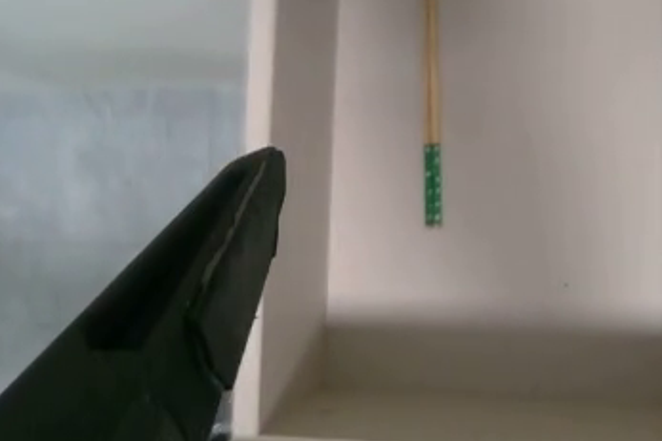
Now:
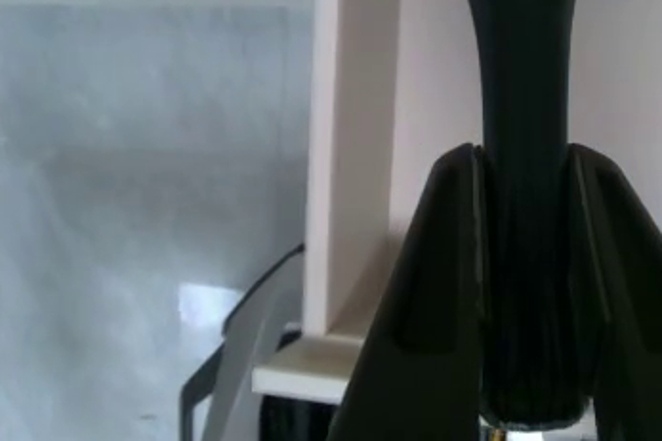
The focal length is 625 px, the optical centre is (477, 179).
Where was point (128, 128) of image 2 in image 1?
[36, 217]
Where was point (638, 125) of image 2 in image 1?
[581, 194]
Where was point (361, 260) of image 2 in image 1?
[296, 349]
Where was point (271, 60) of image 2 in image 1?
[198, 141]
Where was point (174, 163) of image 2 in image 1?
[88, 253]
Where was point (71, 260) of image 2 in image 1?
out of view
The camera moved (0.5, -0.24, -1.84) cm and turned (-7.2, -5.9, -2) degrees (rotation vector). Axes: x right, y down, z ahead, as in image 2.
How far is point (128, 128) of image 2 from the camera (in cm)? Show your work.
Match in image 1: (36, 217)
Lens distortion: small
Without the rotation = (36, 217) rotated by (7.2, 5.9, 2) degrees = (126, 125)
Disparity in y = 125 - 128 = -3 px, too small to triangulate
Depth by eye ≈ 102.0 cm
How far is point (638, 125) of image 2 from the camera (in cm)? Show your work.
Match in image 1: (581, 194)
Lens distortion: small
Without the rotation = (581, 194) rotated by (7.2, 5.9, 2) degrees = (650, 120)
Disparity in x = 650 - 638 = 12 px
Pixels from centre = 650 - 477 = 173 px
Depth = (focal length * move right - pixels from centre * move ahead) / disparity = (625 * 0.5 - 173 * (-1.84)) / 12 = (312.5 - (-318.32)) / 12 = 630.82 / 12 = 52.6 cm
